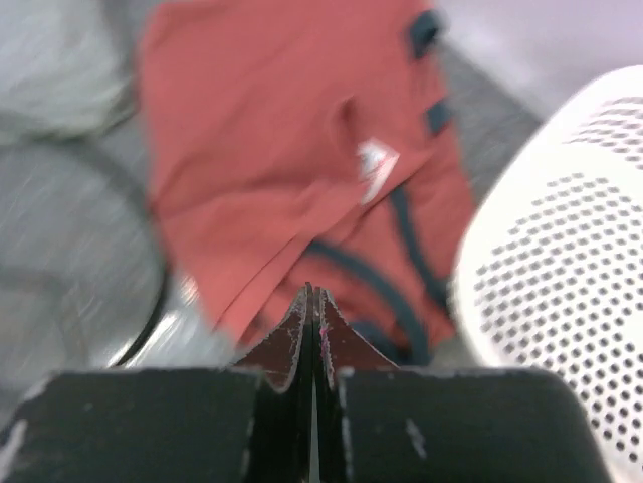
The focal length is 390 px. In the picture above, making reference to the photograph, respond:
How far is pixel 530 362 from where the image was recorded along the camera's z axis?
0.288 metres

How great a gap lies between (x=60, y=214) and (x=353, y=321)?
0.815 feet

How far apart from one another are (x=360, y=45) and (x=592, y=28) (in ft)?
0.533

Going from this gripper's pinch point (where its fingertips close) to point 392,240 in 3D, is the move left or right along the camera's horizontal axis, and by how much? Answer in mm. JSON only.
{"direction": "right", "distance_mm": 57}

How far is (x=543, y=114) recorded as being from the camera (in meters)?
0.337

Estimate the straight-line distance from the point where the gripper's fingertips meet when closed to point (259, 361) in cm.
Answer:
6.8

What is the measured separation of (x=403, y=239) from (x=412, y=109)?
10.2cm

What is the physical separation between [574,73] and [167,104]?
322 millimetres

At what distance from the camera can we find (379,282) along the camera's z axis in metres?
0.292

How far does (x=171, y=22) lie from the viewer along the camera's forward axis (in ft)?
1.011

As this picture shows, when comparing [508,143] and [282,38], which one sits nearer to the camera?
[282,38]

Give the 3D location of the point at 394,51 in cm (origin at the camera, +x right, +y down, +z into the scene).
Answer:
(5.9, -14.9, 30.7)

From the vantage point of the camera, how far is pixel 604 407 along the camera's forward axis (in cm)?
28.9

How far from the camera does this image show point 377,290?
0.960 feet

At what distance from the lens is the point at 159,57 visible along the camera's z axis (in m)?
0.306

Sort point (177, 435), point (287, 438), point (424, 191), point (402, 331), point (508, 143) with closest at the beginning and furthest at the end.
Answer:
point (177, 435) < point (287, 438) < point (402, 331) < point (424, 191) < point (508, 143)

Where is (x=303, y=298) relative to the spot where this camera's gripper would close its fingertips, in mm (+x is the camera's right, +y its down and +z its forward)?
(-4, -2, -14)

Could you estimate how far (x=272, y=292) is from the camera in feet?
0.926

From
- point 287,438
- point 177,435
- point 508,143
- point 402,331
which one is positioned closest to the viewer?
point 177,435

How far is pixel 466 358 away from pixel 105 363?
0.915 feet

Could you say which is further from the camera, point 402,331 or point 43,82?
point 43,82

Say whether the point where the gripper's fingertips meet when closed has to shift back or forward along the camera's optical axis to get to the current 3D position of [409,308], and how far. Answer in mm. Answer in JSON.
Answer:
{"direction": "forward", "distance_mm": 136}

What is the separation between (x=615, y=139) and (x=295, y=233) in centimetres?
26.0

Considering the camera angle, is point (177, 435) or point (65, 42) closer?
point (177, 435)

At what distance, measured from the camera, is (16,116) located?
326mm

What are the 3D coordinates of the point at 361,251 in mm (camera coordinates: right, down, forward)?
(32, 7, 303)

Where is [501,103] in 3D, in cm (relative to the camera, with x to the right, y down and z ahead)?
(15.7, -12.0, 33.7)
